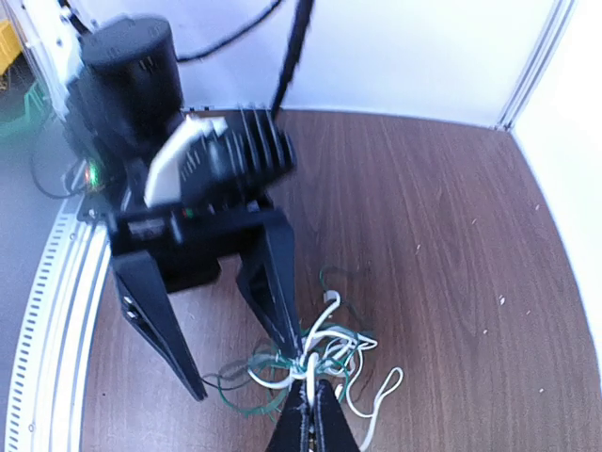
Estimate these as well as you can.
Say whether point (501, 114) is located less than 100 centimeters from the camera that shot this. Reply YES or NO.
YES.
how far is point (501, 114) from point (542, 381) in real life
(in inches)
It comes to 22.0 inches.
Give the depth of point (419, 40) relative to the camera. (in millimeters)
Maybe 477 millimeters.
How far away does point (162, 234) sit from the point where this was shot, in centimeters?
Estimated at 15.8 centimeters.
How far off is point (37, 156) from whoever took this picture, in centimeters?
It's roughly 46.0 centimeters from the lens.
